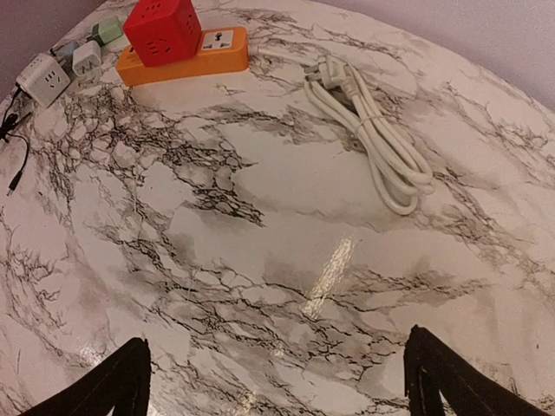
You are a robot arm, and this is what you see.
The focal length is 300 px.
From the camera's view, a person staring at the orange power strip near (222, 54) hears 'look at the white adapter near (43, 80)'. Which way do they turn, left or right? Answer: left
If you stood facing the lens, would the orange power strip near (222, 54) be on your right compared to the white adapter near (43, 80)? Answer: no
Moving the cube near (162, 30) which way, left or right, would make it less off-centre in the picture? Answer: right
